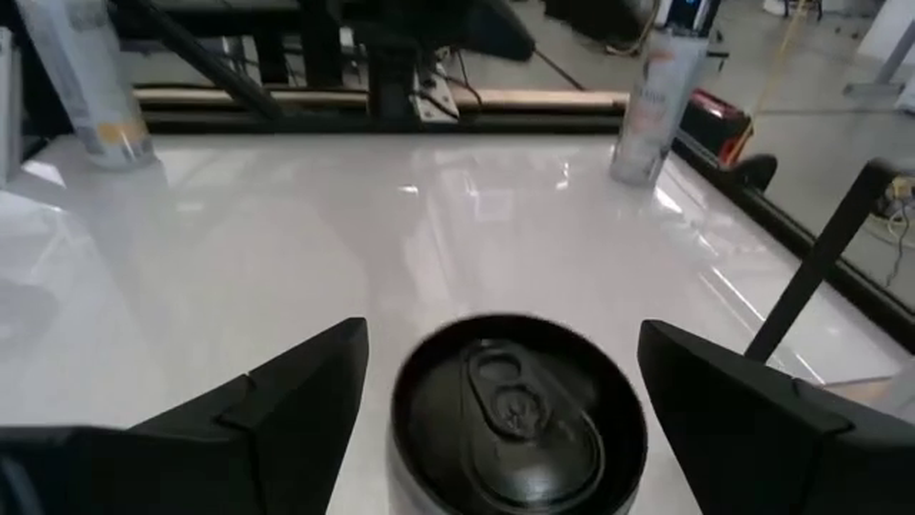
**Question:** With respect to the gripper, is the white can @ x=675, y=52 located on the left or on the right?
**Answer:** right

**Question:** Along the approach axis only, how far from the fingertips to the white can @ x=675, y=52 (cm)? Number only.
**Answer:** 38.5

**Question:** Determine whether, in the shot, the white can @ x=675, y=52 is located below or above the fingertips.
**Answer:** above

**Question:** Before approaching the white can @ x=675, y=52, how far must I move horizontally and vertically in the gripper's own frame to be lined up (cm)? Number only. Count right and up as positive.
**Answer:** (19.0, 8.8)

